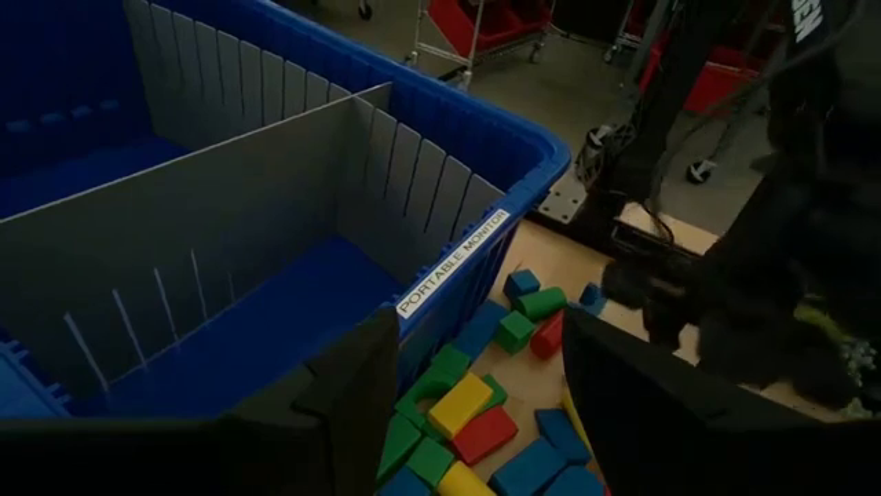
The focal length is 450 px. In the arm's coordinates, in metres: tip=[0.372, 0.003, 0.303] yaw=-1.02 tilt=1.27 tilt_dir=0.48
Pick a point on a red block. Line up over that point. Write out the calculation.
Red block: at (490, 429)
Going straight down, the gripper lands: below the image
Error right in the image ≈ 0.087 m
Error up in the image ≈ 0.145 m
Image right, in the arm's axes = (cos(yaw), sin(yaw)) = (cos(-1.02), sin(-1.02)) = (0.523, -0.852)
Image up, in the arm's axes = (-sin(yaw), cos(yaw)) = (0.852, 0.523)
Move = error right × image right + error up × image up = 0.087 × (0.523, -0.852) + 0.145 × (0.852, 0.523) = (0.169, 0.002) m
Target = tip + move = (0.372, 0.003) + (0.169, 0.002) = (0.541, 0.005) m
Distance to move = √(0.169² + 0.002²) = 0.169 m
Lined up before the move (within 0.02 m)? 0.169 ≥ 0.02, so no
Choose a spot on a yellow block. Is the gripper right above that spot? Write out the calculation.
Yellow block: at (454, 411)
Going straight down, the gripper lands: below the image
Error right in the image ≈ 0.051 m
Error up in the image ≈ 0.150 m
Image right, in the arm's axes = (cos(yaw), sin(yaw)) = (cos(-1.02), sin(-1.02)) = (0.523, -0.852)
Image up, in the arm's axes = (-sin(yaw), cos(yaw)) = (0.852, 0.523)
Move = error right × image right + error up × image up = 0.051 × (0.523, -0.852) + 0.150 × (0.852, 0.523) = (0.154, 0.035) m
Target = tip + move = (0.372, 0.003) + (0.154, 0.035) = (0.526, 0.038) m
Distance to move = √(0.154² + 0.035²) = 0.158 m
Lined up (within 0.02 m)? 0.158 ≥ 0.02, so no
